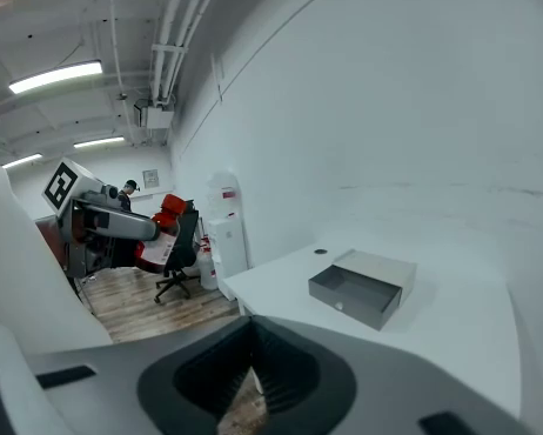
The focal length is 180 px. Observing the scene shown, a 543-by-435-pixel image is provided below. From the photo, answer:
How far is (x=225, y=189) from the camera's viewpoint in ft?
4.595

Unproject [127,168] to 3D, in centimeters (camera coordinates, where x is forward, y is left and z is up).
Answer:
(317.9, 315.3, 114.7)

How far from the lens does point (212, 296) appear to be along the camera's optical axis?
1543 millimetres

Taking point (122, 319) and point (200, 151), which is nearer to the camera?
point (122, 319)

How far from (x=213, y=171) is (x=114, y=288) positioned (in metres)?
1.957

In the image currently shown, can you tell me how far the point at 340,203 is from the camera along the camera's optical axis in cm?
76.6

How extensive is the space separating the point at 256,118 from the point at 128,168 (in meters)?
3.740

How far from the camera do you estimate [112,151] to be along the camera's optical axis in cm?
293.4

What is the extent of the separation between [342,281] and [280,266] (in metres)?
0.249

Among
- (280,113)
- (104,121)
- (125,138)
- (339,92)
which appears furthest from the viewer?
(125,138)

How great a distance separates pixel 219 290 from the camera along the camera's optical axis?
64.63 inches

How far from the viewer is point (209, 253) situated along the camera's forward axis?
5.410ft

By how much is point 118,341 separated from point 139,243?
4.957ft

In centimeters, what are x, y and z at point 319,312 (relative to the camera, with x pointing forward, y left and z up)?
(39.1, -11.8, -22.5)

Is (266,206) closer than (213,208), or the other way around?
(266,206)

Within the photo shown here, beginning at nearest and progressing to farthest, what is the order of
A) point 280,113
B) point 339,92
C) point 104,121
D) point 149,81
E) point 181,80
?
1. point 339,92
2. point 280,113
3. point 149,81
4. point 181,80
5. point 104,121

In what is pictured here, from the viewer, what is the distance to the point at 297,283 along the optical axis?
53.1 cm

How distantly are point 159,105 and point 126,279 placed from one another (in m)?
2.531

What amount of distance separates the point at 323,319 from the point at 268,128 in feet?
3.336

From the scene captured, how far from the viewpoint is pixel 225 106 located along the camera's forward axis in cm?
135.7

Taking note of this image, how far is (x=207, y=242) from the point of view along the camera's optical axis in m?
1.867

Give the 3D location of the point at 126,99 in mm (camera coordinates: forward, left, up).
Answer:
(1564, 1724, 1501)

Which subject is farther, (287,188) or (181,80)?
(181,80)
